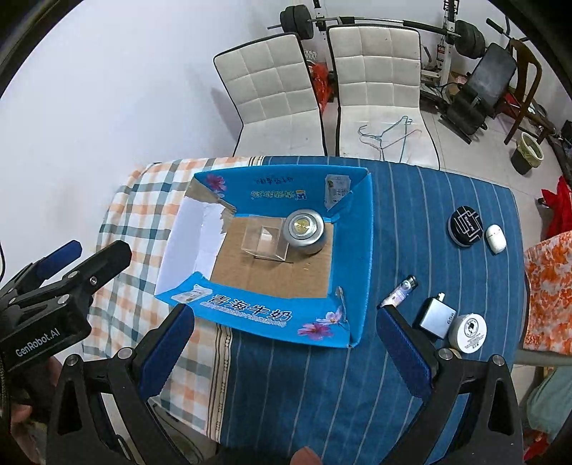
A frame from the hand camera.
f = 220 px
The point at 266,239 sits 16.9in from the camera.
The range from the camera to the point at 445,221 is 13.3in.
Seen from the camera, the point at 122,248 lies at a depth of 4.4in.
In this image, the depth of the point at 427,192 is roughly 14.2in.
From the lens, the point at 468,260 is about 11.9in away.
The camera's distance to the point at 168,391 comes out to 15.4in.
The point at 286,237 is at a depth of 14.1in.
